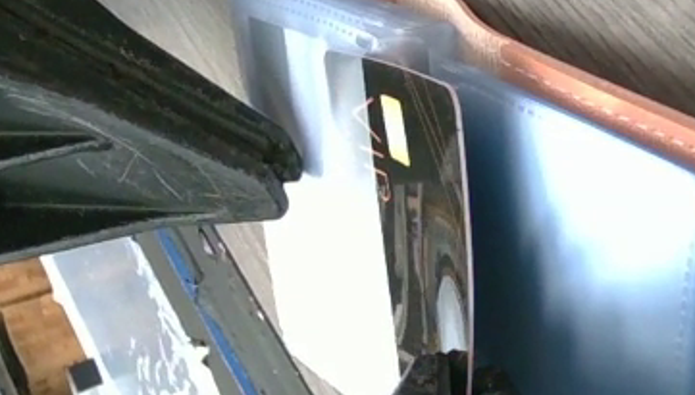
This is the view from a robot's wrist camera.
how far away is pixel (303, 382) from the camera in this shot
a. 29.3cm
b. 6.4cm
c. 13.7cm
a
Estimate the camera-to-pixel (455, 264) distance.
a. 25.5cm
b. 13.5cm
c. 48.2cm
b
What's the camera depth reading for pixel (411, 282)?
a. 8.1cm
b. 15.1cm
b
